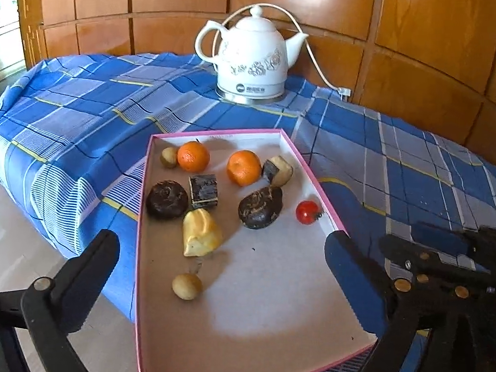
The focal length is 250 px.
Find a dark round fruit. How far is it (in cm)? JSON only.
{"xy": [166, 202], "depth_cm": 23.9}
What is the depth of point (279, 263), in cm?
21.3
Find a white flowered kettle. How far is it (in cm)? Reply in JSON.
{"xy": [253, 60], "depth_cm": 43.7}
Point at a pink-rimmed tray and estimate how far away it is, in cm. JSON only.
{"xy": [271, 320], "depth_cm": 16.8}
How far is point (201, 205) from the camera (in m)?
0.249
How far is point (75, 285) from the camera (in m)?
0.065
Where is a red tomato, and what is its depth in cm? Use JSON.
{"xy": [307, 212], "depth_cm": 23.8}
